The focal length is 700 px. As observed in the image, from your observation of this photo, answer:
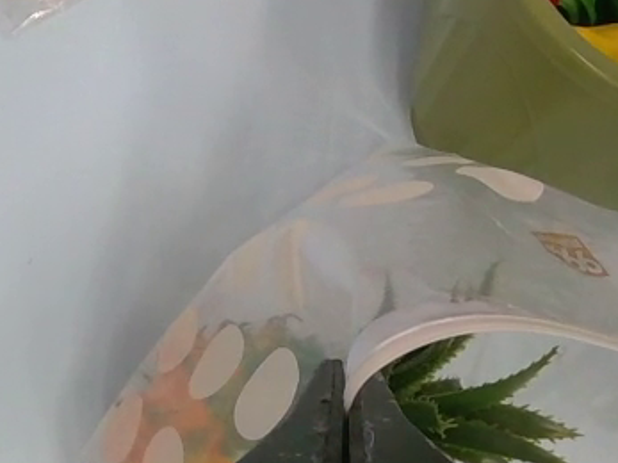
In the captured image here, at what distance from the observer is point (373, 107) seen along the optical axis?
1.375ft

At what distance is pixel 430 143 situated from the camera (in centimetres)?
40.1

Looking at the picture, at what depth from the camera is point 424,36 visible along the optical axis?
0.392 m

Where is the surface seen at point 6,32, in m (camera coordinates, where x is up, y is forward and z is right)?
(0.105, 0.387, -0.160)

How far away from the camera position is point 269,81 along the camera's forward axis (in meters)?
0.411

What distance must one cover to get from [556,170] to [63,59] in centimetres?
26.5

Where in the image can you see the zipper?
(563, 330)

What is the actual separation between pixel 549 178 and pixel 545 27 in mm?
110

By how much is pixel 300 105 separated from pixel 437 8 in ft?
0.310

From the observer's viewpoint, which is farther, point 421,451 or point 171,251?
point 171,251

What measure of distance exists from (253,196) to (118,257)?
0.259 feet

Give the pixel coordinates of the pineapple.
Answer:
[483,406]

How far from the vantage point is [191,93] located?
39.9 cm

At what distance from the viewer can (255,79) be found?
1.342 feet

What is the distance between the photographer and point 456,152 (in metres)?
0.377

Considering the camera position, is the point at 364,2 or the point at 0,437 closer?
the point at 0,437

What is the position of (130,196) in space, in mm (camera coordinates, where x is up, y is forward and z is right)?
(19, 374, -93)

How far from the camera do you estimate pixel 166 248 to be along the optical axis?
36.9 cm

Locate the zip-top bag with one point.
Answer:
(492, 237)

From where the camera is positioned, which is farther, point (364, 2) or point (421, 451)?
point (364, 2)
